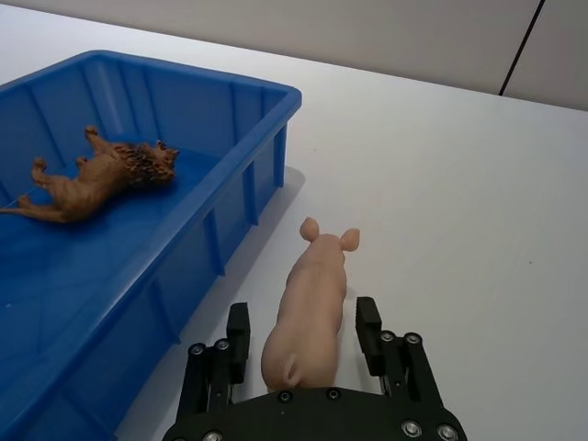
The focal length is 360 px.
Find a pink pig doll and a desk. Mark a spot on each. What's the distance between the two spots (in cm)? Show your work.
Pink pig doll: pixel (317, 266), depth ≈ 17.2 cm
Desk: pixel (441, 201), depth ≈ 28.4 cm
Gap in the image plane ≈ 11.2 cm
Depth gap = 28.4 - 17.2 = 11.2 cm
Distance = √(gap in the image plane² + depth gap²) = √(11.2² + 11.2²) = 15.8 cm
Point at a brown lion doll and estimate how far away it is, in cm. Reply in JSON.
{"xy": [96, 175], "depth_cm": 23.7}
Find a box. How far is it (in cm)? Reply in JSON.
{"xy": [276, 96], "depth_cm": 25.0}
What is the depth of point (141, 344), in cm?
15.3
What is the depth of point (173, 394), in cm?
16.6
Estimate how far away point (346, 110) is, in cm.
38.5
